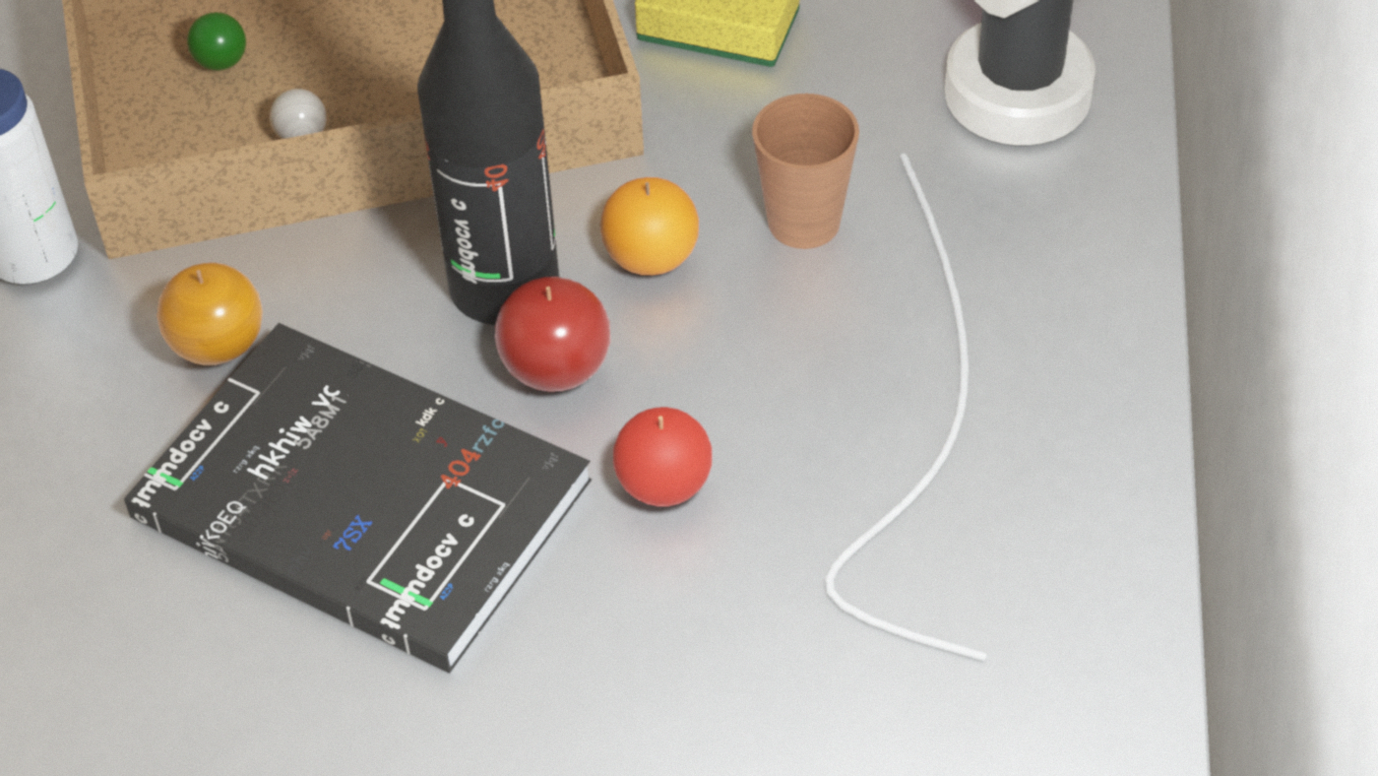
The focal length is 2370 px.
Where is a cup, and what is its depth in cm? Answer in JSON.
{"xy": [805, 190], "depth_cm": 157.2}
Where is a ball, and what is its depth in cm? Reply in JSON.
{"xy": [217, 41], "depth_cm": 171.9}
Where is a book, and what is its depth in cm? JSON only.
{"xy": [361, 494], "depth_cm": 147.9}
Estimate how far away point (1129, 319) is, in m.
1.580
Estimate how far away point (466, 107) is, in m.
1.441
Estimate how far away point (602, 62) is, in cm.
174.6
